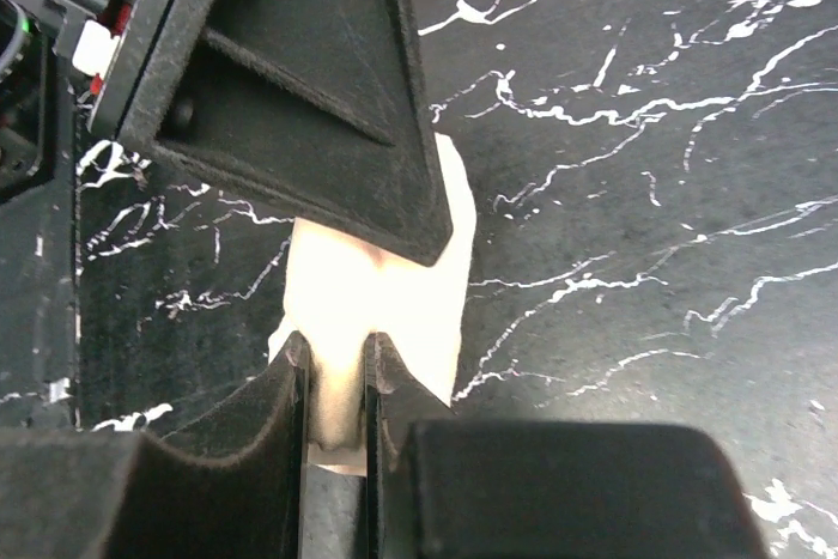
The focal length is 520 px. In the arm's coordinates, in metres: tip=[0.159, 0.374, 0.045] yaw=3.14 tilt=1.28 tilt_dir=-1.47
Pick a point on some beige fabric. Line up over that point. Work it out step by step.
Beige fabric: pixel (358, 293)
Where the gripper would land: (341, 343)
Error right in the image ≈ 0.010 m
Error up in the image ≈ 0.008 m
Image right, in the arm's axes = (cos(yaw), sin(yaw)) = (cos(3.14), sin(3.14)) = (-1.000, 0.002)
Image up, in the arm's axes = (-sin(yaw), cos(yaw)) = (-0.002, -1.000)
Move = error right × image right + error up × image up = 0.010 × (-1.000, 0.002) + 0.008 × (-0.002, -1.000) = (-0.010, -0.008) m
Target = tip + move = (0.159, 0.374) + (-0.010, -0.008) = (0.149, 0.366) m
Distance to move = √((-0.010)² + (-0.008)²) = 0.013 m
Lined up already (within 0.02 m)? 0.013 < 0.02, so yes
